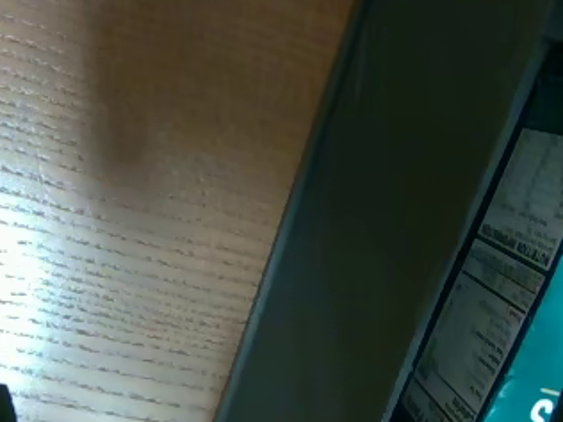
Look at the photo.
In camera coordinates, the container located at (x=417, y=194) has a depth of 11.8 cm.
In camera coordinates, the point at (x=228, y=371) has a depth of 19.1 cm.
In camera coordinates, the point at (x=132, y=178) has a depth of 16.6 cm.
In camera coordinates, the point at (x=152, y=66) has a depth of 15.9 cm.
